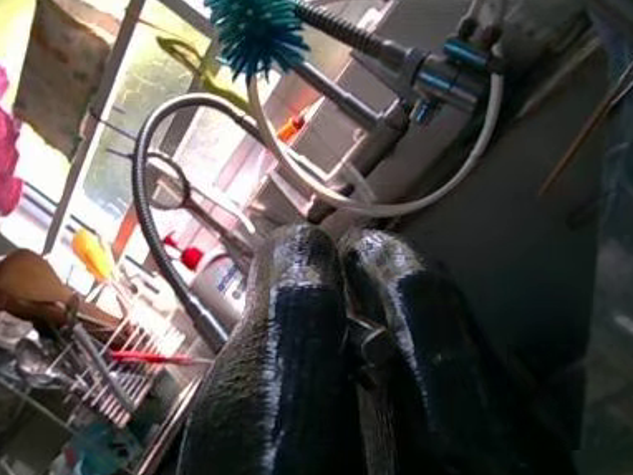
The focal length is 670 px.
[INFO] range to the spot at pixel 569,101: 49.0 centimeters.
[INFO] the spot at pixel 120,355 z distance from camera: 89.7 centimeters.
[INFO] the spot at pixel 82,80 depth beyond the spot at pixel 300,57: 36.0 centimeters.
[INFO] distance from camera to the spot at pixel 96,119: 81.7 centimeters.
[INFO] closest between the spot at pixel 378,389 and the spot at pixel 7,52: The spot at pixel 378,389.
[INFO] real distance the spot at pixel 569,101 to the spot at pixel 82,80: 57.1 centimeters.
